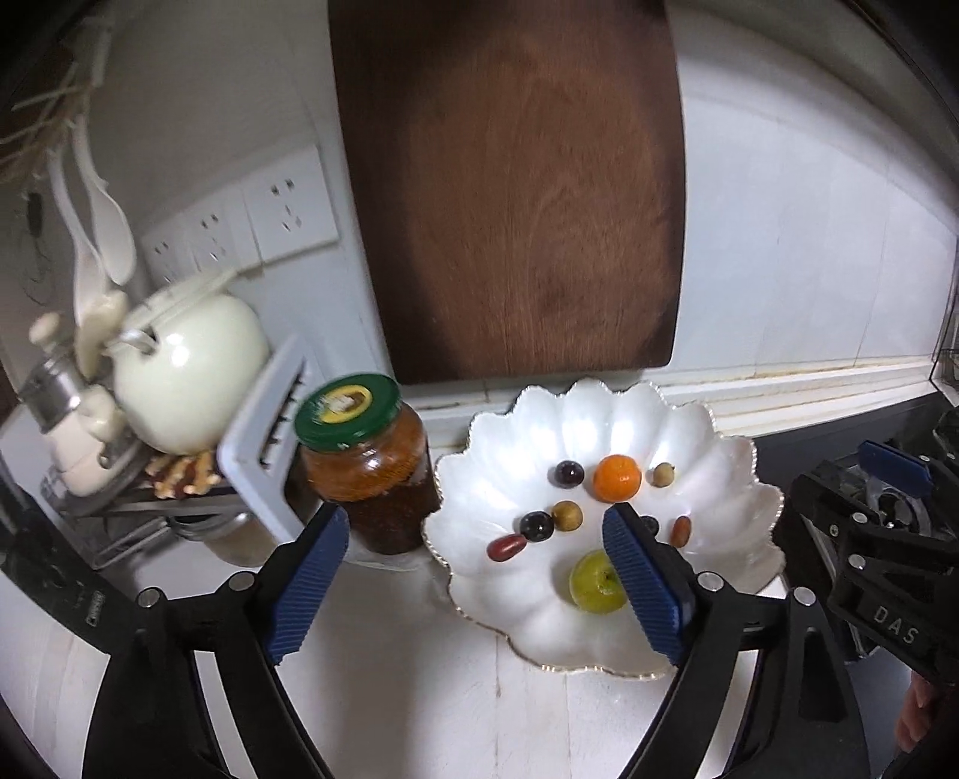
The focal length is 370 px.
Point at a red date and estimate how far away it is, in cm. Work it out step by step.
Location: (507, 547)
Opposite edges: (489, 558), (523, 535)
Span in the image = √((523 − 489)² + (558 − 535)²) = 41 px
Actual span ≈ 3.3 cm
Depth = focal length × actual span ÷ span in the image = 370 × 3.3 ÷ 41 = 29.8 cm
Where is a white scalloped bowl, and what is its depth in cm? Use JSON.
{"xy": [729, 480], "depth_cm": 26.8}
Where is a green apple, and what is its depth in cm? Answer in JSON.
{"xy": [594, 582], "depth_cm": 21.6}
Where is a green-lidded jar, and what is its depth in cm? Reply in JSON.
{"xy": [366, 462], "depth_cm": 23.9}
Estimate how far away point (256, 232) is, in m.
0.270
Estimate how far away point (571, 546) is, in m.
0.285
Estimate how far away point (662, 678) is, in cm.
18.5
